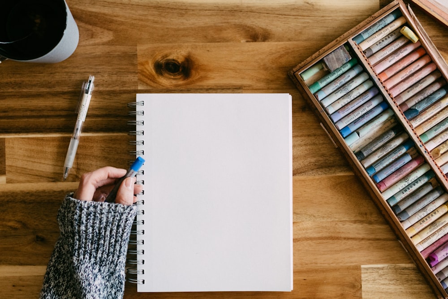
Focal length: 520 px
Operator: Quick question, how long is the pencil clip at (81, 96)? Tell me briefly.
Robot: close to 4.6 centimetres
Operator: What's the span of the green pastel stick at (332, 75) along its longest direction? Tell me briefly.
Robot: around 7.7 centimetres
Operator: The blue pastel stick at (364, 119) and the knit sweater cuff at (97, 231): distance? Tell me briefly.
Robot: I'd say 38.8 centimetres.
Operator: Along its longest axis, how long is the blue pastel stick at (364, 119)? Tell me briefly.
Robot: Somewhere around 7.6 centimetres.
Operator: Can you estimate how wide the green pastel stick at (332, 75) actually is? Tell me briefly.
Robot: 1.0 centimetres
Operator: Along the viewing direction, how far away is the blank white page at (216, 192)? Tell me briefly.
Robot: About 71.6 centimetres.
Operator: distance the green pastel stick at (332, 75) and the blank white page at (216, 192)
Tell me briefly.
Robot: Approximately 22.6 centimetres.
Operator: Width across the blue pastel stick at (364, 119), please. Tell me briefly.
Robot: That'd be about 1.1 centimetres.
